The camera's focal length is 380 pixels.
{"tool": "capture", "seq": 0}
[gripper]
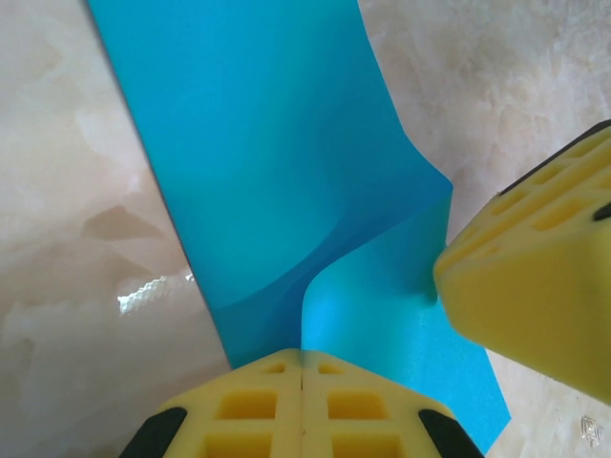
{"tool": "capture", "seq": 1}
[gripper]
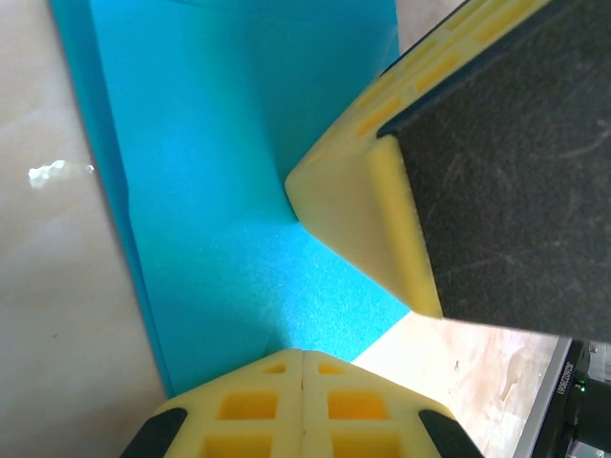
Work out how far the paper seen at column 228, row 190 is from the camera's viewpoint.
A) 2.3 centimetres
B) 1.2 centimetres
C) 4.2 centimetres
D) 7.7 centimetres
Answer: D) 7.7 centimetres
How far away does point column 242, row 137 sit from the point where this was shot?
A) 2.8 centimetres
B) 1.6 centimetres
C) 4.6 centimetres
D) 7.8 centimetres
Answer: D) 7.8 centimetres
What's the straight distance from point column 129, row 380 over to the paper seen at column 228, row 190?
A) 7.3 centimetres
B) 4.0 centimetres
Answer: B) 4.0 centimetres
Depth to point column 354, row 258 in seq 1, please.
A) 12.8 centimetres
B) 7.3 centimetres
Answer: B) 7.3 centimetres
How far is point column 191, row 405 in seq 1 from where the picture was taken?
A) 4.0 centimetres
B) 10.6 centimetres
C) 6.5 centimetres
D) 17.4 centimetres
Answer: C) 6.5 centimetres
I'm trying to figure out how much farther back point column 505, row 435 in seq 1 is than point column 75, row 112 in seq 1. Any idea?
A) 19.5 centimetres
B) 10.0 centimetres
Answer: A) 19.5 centimetres
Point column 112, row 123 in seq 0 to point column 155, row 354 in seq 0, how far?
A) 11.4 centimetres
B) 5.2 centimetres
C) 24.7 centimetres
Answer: B) 5.2 centimetres
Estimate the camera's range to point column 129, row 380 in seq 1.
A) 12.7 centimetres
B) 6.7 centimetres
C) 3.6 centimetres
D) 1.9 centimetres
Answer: B) 6.7 centimetres
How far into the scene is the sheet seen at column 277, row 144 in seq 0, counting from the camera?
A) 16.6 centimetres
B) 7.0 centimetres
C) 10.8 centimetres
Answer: C) 10.8 centimetres
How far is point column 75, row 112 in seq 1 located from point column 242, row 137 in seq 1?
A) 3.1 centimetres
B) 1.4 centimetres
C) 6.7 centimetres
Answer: A) 3.1 centimetres
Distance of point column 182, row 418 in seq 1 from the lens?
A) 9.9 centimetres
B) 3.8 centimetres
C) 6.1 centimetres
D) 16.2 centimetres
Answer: C) 6.1 centimetres
